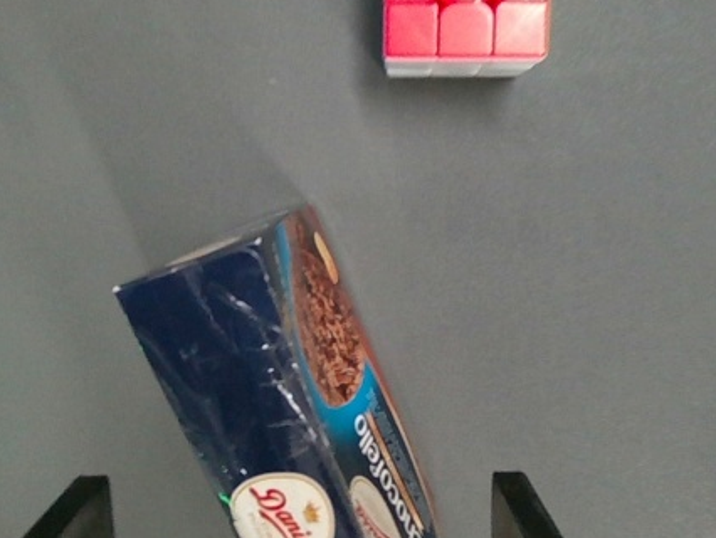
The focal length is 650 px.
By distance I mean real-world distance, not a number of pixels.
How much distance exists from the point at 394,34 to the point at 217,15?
0.285 feet

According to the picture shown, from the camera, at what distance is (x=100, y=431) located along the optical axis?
29.5 cm

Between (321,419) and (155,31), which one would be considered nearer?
(321,419)

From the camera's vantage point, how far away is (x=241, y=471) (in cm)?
15.8

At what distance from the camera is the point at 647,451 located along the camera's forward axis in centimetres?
29.5

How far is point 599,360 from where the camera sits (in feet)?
0.947

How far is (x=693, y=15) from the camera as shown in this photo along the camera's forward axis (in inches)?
10.40

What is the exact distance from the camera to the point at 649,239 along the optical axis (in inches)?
11.04

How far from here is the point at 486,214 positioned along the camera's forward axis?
0.276 m

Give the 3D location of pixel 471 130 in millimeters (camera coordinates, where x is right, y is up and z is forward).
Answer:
(47, 57, 270)

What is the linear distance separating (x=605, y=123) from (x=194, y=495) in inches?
9.59

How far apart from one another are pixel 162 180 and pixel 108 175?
0.023 meters

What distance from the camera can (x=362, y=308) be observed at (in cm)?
28.1

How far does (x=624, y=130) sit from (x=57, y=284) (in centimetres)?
25.1

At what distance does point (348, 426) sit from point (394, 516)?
4.4cm

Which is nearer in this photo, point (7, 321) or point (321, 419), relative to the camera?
point (321, 419)

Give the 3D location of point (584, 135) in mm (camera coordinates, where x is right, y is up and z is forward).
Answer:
(94, 55, 272)

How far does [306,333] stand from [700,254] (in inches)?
7.66

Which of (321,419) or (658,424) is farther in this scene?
(658,424)

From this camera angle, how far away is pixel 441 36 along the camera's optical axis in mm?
215

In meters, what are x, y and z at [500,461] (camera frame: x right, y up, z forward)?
(0.064, -0.087, 0.295)
